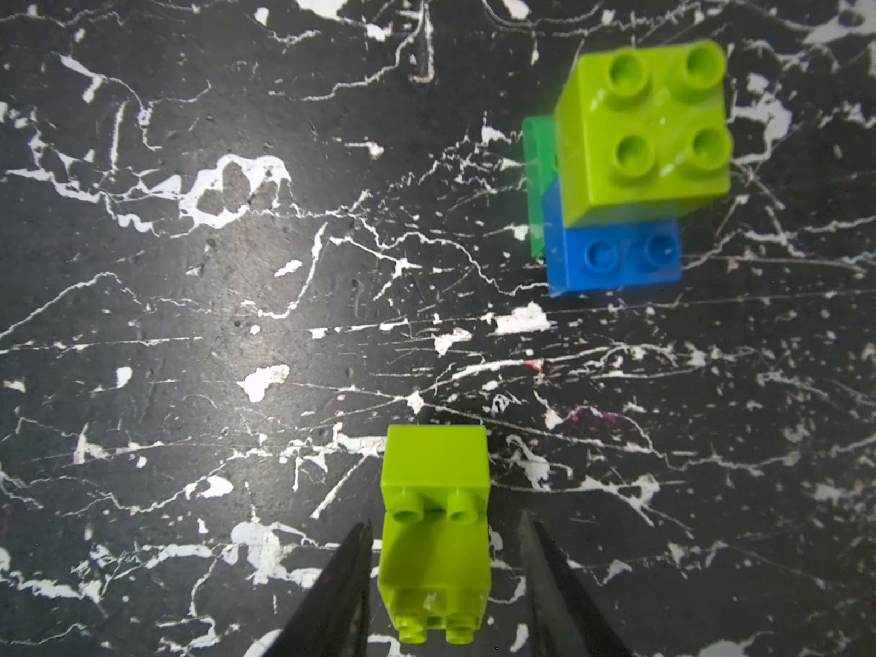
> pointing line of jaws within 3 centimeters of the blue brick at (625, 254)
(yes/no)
no
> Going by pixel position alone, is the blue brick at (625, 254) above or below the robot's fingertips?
above
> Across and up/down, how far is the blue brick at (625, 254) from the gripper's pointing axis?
right: 4.8 centimeters, up: 6.1 centimeters
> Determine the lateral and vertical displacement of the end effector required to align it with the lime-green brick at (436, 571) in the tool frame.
left: 0.4 centimeters, down: 0.2 centimeters
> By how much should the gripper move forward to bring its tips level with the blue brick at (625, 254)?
3.7 centimeters
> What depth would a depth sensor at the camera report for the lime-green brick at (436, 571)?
9.1 centimeters
